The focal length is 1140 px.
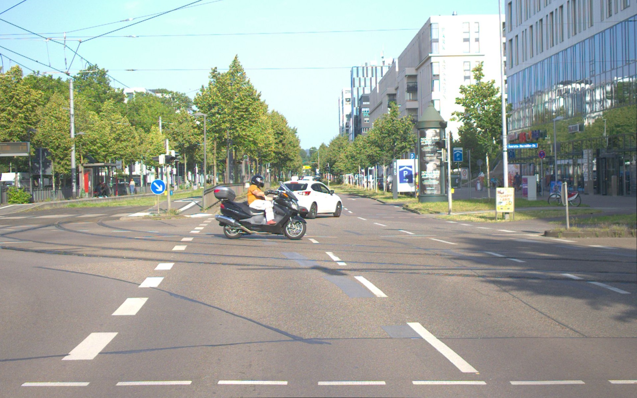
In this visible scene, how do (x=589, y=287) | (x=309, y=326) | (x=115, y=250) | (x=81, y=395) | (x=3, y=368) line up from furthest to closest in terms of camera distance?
(x=115, y=250), (x=589, y=287), (x=309, y=326), (x=3, y=368), (x=81, y=395)

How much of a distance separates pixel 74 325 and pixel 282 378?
12.1 feet

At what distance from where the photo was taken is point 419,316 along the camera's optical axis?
1197cm

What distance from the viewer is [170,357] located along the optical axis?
9369 mm

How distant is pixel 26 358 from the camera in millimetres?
9489

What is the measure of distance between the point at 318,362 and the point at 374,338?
1.41 metres

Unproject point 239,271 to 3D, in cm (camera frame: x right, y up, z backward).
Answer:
(-119, -118, -1753)

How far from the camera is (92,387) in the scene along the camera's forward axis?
8.18 meters

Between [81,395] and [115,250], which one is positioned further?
[115,250]

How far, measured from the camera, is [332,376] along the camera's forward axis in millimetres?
8557

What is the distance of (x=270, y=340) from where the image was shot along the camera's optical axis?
33.8ft

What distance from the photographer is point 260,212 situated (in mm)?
27547

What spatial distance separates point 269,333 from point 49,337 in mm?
2050

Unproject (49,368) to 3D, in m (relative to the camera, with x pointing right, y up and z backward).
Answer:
(-2.09, -1.36, -8.94)

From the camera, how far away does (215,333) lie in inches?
430

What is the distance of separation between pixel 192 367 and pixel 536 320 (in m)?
4.29

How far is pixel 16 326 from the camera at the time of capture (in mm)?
11321

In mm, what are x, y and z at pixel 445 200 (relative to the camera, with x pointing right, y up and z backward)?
(6728, -275, -59329)

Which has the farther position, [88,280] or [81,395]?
[88,280]

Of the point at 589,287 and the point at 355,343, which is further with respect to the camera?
the point at 589,287

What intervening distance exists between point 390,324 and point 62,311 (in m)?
3.73

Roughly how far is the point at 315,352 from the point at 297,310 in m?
2.95

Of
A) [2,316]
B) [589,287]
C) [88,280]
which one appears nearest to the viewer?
[2,316]
